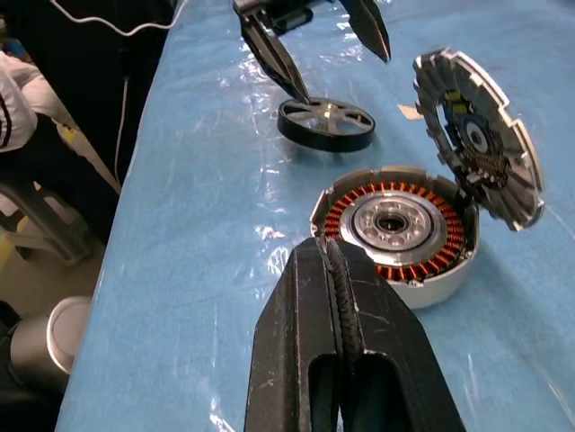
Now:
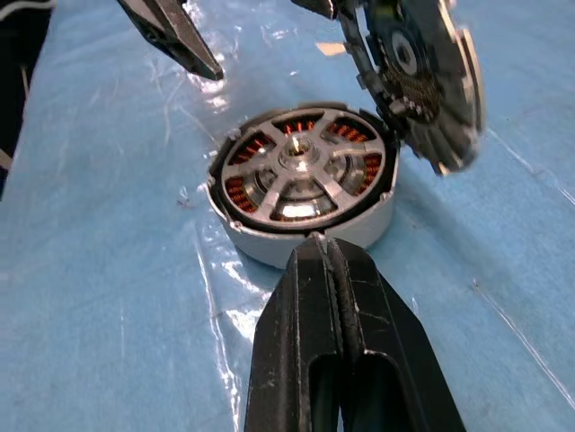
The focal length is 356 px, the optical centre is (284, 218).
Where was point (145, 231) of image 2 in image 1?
[239, 252]
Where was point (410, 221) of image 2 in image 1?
[472, 285]
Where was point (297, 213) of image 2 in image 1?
[379, 260]
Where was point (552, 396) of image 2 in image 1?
out of view
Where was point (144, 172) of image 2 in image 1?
[239, 199]
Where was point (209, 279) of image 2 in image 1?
hidden
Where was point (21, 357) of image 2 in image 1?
[133, 337]
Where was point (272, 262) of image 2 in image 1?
hidden
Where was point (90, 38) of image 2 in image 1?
[196, 69]
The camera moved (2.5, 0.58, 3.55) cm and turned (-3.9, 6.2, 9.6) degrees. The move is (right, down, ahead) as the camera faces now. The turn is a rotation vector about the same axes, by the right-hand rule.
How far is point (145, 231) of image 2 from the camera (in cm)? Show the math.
Match in image 1: (239, 252)
Lens distortion: small
Without the rotation = (239, 252) rotated by (3.9, -6.2, -9.6) degrees = (204, 239)
Shift in x = 204 - 145 = 59 px
Pixels from centre = 204 - 284 = -80 px
Depth = (focal length * move right - pixels from centre * move ahead) / shift = (356 * 2.5 - (-80) * 3.55) / 59 = (890 - (-284)) / 59 = 1174 / 59 = 19.9 cm
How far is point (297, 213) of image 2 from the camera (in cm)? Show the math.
Match in image 1: (379, 260)
Lens distortion: small
Without the rotation = (379, 260) rotated by (3.9, -6.2, -9.6) degrees = (342, 222)
Shift in x = 342 - 297 = 45 px
Pixels from centre = 342 - 284 = 58 px
Depth = (focal length * move right - pixels from centre * move ahead) / shift = (356 * 2.5 - 58 * 3.55) / 45 = (890 - 205.9) / 45 = 684.1 / 45 = 15.2 cm
